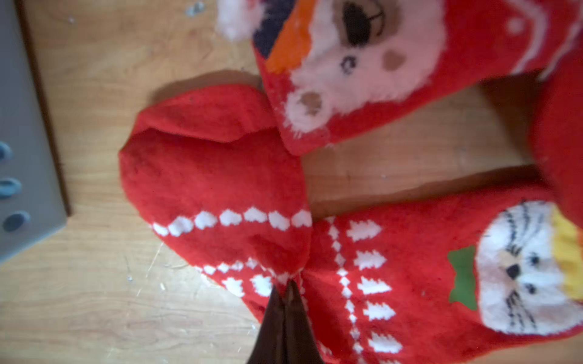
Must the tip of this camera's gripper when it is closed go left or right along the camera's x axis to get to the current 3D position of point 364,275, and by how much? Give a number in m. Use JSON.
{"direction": "right", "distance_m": 0.037}

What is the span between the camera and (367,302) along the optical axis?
101 mm

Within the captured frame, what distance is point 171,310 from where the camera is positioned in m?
0.129

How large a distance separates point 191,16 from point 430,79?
0.093 metres

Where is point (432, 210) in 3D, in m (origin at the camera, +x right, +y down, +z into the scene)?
(0.065, 0.014, 0.089)

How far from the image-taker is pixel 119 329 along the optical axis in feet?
0.457

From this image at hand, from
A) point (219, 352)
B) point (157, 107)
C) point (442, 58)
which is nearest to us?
point (442, 58)

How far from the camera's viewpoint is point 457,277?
0.093 m

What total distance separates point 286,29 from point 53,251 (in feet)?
0.586

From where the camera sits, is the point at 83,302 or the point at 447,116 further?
the point at 83,302

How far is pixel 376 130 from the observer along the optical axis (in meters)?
0.087

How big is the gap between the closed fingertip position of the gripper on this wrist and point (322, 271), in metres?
0.019

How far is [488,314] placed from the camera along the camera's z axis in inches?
3.70

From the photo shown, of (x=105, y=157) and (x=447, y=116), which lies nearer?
(x=447, y=116)

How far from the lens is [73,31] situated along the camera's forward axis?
3.47 inches

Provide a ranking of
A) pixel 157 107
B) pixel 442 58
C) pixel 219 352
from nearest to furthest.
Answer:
1. pixel 442 58
2. pixel 157 107
3. pixel 219 352

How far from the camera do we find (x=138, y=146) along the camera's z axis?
88 mm

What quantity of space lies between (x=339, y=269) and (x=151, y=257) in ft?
0.347

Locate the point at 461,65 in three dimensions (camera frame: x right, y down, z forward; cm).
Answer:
(5.9, -3.5, 6.8)

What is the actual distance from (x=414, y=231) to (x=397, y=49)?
0.069 m

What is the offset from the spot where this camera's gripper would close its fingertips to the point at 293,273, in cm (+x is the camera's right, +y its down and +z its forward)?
(0.3, -1.2, -0.8)

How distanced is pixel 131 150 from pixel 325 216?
9.2 centimetres

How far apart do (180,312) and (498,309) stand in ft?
0.554

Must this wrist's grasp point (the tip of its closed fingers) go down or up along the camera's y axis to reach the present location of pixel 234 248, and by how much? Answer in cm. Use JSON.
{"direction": "up", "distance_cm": 2.2}

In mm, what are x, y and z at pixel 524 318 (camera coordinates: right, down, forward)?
(106, 58, 91)

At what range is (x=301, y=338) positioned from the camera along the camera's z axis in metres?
0.064
